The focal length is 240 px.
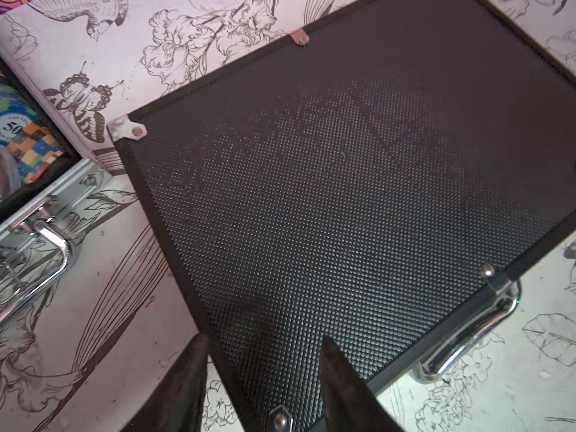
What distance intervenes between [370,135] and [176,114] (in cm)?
13.0

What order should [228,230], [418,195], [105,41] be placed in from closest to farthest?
[228,230]
[418,195]
[105,41]

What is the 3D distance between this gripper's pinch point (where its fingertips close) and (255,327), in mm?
31

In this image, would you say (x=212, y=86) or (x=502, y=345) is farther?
(x=502, y=345)

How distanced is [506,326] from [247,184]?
0.222 metres

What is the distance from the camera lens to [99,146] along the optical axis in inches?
7.97

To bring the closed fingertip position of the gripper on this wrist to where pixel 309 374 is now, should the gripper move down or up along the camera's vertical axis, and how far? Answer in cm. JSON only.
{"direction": "down", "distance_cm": 2.5}

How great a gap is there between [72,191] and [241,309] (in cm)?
16.4

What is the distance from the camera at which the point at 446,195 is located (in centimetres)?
16.0

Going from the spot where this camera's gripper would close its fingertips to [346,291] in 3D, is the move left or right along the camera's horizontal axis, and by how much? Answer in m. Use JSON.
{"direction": "right", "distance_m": 0.041}

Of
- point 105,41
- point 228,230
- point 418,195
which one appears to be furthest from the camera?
point 105,41

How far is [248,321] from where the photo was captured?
4.94 inches

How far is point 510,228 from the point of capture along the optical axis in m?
0.159

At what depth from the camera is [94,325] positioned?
6.56 inches

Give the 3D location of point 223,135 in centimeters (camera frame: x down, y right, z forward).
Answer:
(-5.0, -4.3, 15.4)

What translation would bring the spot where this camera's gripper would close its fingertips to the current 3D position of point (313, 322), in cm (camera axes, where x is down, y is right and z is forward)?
(0.4, 2.2, 3.5)

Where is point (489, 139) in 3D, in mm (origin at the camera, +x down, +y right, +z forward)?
(-47, 132, 174)

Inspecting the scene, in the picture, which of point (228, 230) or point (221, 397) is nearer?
point (228, 230)

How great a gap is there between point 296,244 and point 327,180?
43 mm

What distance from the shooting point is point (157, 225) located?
0.132m

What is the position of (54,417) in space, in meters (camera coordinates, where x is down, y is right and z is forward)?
(0.128, -0.158, 0.150)

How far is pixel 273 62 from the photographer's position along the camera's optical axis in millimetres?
174

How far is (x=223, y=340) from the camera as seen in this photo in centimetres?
12.1

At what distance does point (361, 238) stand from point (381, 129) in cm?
7.2

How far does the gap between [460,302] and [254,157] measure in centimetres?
14.1

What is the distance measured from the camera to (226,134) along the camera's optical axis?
0.508 ft

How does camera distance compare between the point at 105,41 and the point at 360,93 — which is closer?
the point at 360,93
